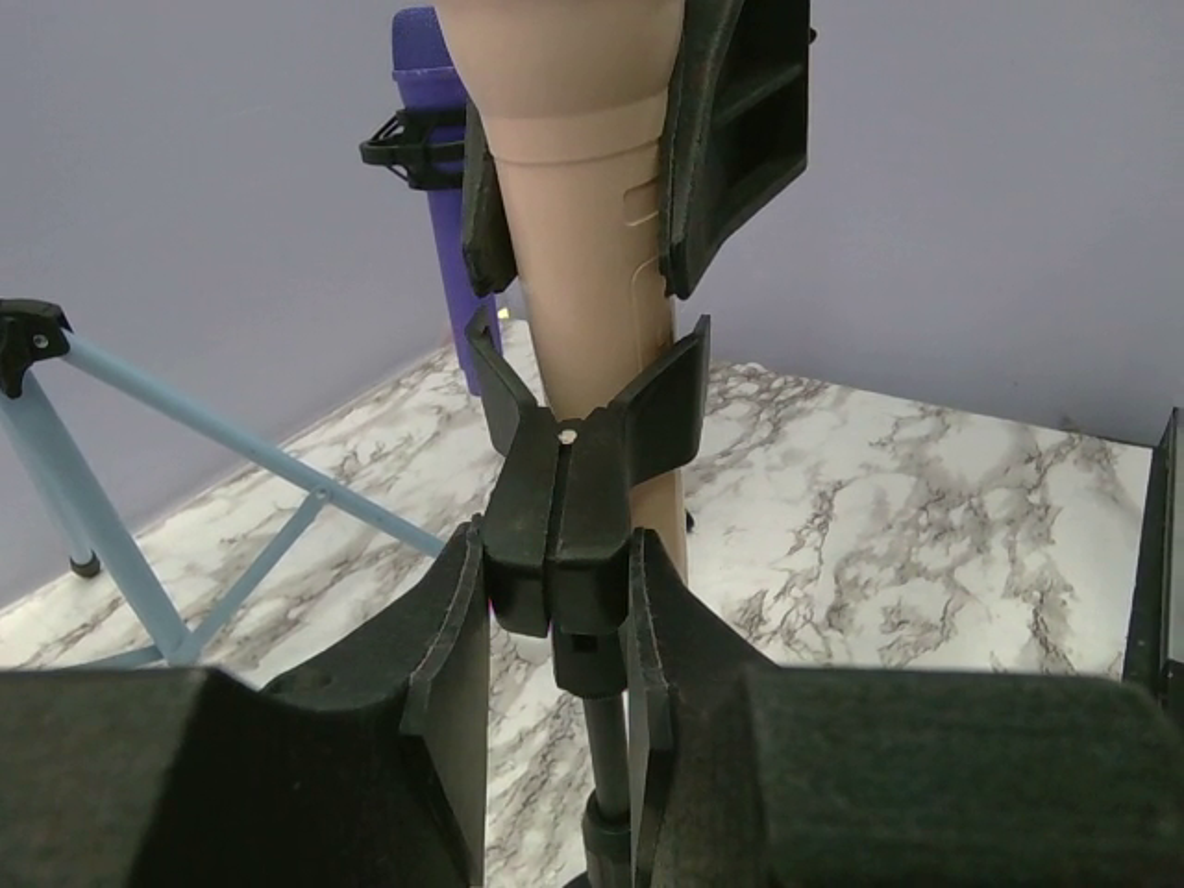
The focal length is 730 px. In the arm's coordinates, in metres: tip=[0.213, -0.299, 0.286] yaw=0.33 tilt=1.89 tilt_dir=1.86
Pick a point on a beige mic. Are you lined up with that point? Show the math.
Beige mic: pixel (565, 78)
Spot straight below the gripper: (565, 545)
Gap right in the picture ≈ 0.011 m
Gap up in the picture ≈ 0.020 m
Picture right, in the arm's axes = (cos(yaw), sin(yaw)) = (cos(0.33), sin(0.33)) = (0.946, 0.324)
Picture up, in the arm's axes = (-sin(yaw), cos(yaw)) = (-0.324, 0.946)
Move = gap right · picture right + gap up · picture up = 0.011 · (0.946, 0.324) + 0.020 · (-0.324, 0.946) = (0.004, 0.022) m
New position = tip + move = (0.213, -0.299) + (0.004, 0.022) = (0.217, -0.277) m
Length of the move = √(0.004² + 0.022²) = 0.022 m
Lined up (within 0.02 m)? 0.022 ≥ 0.02, so no
